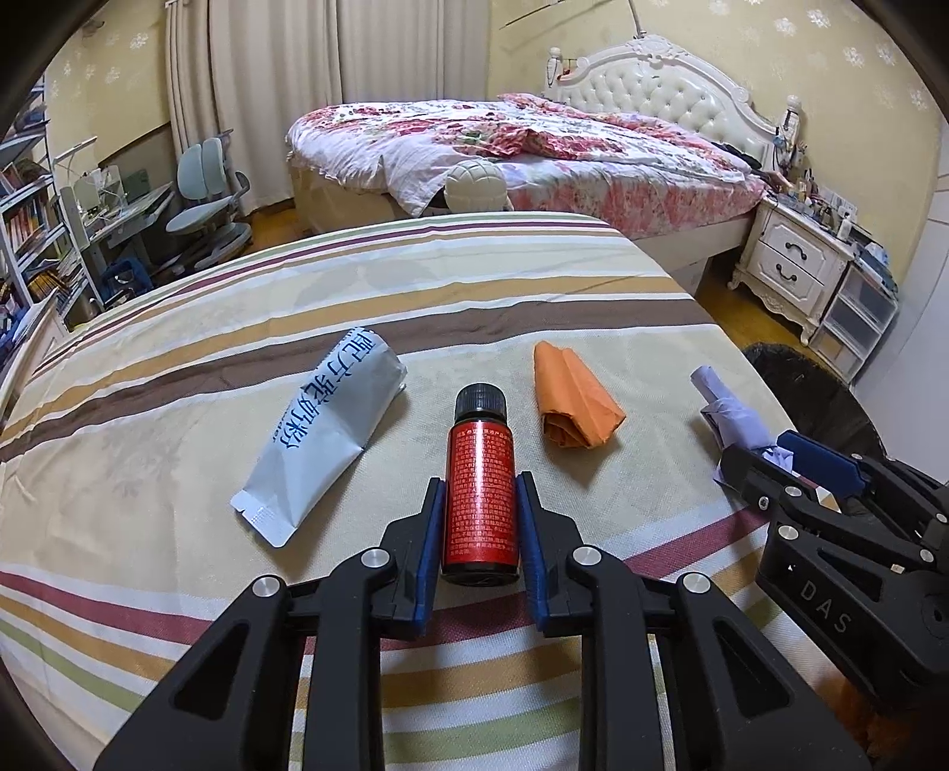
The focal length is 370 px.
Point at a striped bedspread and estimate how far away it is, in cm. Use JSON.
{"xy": [178, 416], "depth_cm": 15.1}
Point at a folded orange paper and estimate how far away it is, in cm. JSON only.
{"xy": [573, 398], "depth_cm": 13.7}
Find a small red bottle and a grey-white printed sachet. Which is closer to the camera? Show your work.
Small red bottle: pixel (479, 499), depth ~ 10.3 cm
Grey-white printed sachet: pixel (327, 439), depth ~ 12.8 cm
Compare the depths: 10.3 < 12.8
Closer: small red bottle
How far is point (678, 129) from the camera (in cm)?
120.7
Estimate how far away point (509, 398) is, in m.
0.16
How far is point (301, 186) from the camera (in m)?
1.45
